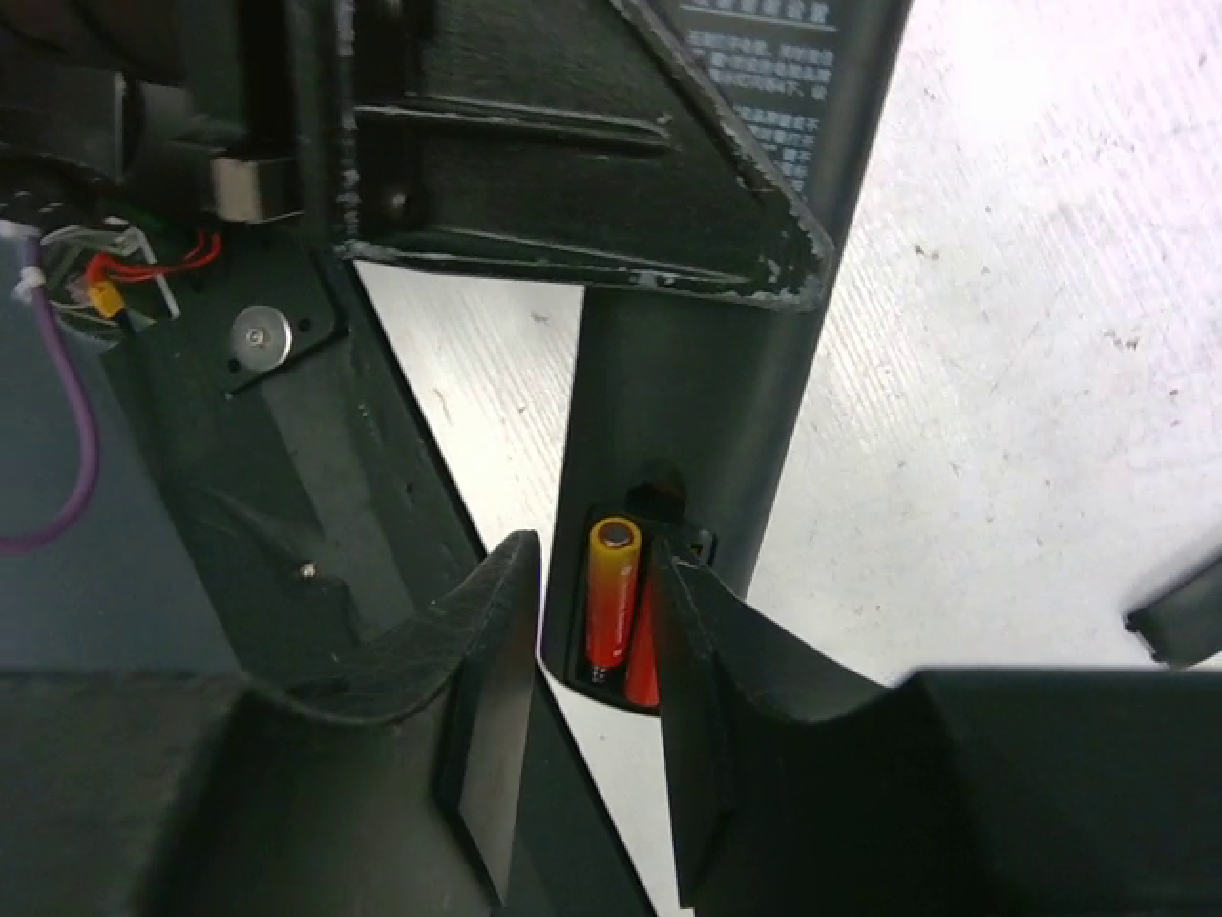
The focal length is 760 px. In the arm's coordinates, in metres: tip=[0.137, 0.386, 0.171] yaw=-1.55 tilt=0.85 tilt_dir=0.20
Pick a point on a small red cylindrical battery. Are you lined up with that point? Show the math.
Small red cylindrical battery: pixel (617, 535)
Going straight down, the gripper lands at: (592, 550)
Error right in the picture ~ 0.004 m
Error up in the picture ~ 0.002 m
Picture right, in the arm's axes = (cos(yaw), sin(yaw)) = (cos(-1.55), sin(-1.55)) = (0.021, -1.000)
Picture up, in the arm's axes = (-sin(yaw), cos(yaw)) = (1.000, 0.021)
Move = error right * picture right + error up * picture up = 0.004 * (0.021, -1.000) + 0.002 * (1.000, 0.021) = (0.002, -0.004) m
Target = tip + move = (0.137, 0.386) + (0.002, -0.004) = (0.139, 0.382) m
Length of the move = sqrt(0.002**2 + (-0.004)**2) = 0.004 m
Lined up (within 0.02 m)? 0.004 < 0.02, so yes
